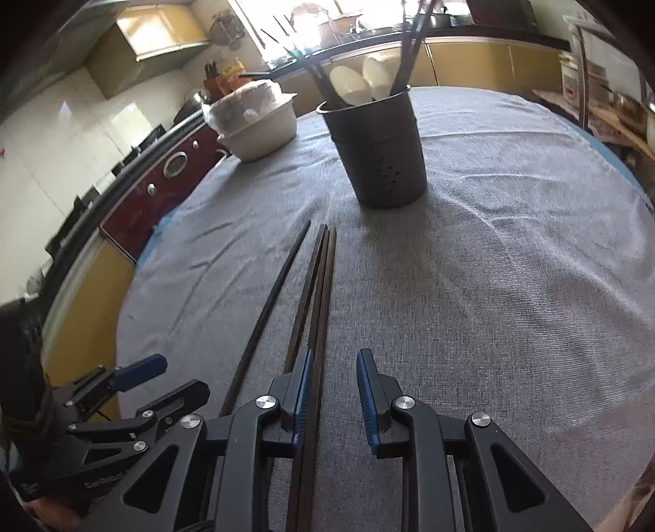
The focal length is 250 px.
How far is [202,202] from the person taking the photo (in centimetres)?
44.5

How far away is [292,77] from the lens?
0.826 m

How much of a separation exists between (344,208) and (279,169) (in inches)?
7.82

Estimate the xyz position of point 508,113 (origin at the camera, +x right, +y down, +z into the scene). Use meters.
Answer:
(0.296, -0.294, 0.265)

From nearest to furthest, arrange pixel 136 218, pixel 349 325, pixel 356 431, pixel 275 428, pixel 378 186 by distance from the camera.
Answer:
pixel 275 428
pixel 356 431
pixel 349 325
pixel 378 186
pixel 136 218

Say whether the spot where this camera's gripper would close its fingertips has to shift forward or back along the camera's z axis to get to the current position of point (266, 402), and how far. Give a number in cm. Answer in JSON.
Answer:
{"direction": "back", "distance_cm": 5.2}

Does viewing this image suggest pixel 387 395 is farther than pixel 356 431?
No

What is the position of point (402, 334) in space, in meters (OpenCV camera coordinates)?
(0.044, 0.029, 0.152)

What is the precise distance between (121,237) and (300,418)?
0.577 metres

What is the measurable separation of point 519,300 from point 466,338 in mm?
46

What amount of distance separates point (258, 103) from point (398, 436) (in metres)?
0.521

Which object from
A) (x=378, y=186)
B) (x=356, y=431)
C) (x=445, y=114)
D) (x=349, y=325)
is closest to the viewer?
(x=356, y=431)

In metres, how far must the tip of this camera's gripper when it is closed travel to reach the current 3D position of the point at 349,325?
0.044

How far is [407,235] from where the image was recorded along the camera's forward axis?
19.6 centimetres

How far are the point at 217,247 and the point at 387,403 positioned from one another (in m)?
0.295

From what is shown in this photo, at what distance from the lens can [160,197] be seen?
0.506 meters

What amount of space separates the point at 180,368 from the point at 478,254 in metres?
0.281

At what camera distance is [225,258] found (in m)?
0.278

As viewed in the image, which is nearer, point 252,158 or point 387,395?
point 387,395

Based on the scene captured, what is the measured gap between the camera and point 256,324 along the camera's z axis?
199mm

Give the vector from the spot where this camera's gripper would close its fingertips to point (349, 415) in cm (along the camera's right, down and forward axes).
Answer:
(0.9, 3.8, 0.5)

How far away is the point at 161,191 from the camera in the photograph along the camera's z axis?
0.508 meters

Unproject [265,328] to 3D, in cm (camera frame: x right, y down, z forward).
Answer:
(-5.3, 3.2, 19.6)

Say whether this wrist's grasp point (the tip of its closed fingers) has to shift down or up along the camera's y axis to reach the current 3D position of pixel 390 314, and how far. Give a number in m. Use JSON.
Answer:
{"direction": "up", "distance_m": 0.020}

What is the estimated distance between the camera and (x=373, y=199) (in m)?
0.219

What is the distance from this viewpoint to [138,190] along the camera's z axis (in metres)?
0.438

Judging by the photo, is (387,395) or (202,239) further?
(202,239)
